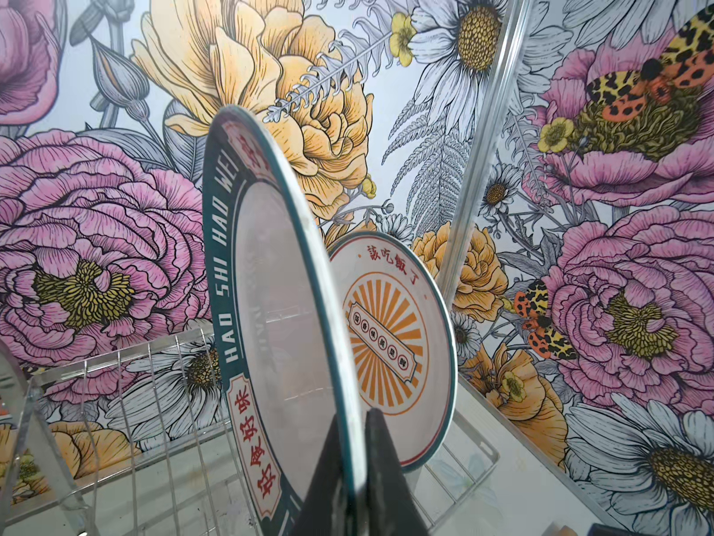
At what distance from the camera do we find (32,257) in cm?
36.0

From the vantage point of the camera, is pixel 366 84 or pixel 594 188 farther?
pixel 594 188

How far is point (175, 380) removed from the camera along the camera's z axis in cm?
52.7

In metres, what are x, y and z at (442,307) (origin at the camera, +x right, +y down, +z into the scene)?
(0.060, 0.026, 0.214)

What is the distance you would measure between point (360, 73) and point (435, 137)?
8.25 inches

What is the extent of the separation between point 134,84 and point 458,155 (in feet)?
1.918

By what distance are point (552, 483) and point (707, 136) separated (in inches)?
23.01

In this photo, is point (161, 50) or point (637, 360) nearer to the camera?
point (161, 50)

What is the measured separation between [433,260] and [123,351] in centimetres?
64.8

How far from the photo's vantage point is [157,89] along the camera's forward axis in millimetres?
357

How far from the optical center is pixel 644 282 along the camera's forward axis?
1.597 ft

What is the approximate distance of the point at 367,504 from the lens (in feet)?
0.228

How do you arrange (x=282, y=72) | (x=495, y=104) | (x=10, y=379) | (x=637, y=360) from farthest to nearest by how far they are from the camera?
(x=495, y=104) → (x=637, y=360) → (x=282, y=72) → (x=10, y=379)

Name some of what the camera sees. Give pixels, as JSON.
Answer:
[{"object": "green-rimmed plate", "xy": [274, 279]}]

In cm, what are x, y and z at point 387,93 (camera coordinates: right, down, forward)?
(5.3, -28.5, 51.7)

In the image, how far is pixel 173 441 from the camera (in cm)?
57.6

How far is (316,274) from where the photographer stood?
67 mm

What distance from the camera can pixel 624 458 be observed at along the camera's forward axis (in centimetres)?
55.3
